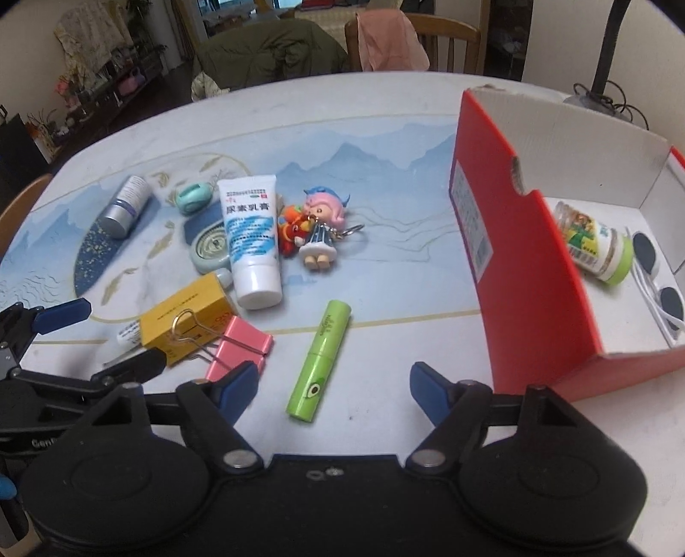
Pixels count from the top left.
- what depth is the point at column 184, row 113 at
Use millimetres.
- 459 millimetres
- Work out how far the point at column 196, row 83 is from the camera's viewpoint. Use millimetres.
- 919 millimetres
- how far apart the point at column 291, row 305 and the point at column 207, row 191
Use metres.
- 0.165 metres
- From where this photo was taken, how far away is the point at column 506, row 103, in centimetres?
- 19.2 centimetres
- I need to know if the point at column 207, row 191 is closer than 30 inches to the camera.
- Yes
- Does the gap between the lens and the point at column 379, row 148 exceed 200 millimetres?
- Yes
